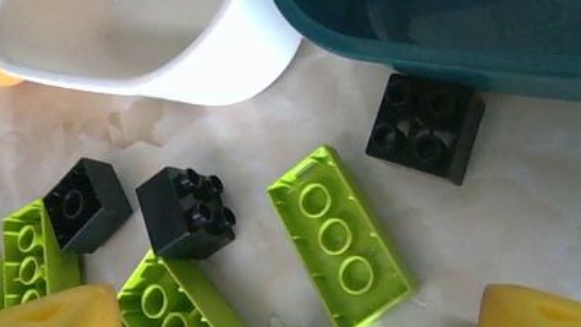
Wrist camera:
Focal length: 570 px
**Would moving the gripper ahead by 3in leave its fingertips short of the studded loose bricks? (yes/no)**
Yes.

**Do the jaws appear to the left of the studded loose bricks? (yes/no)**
Yes.

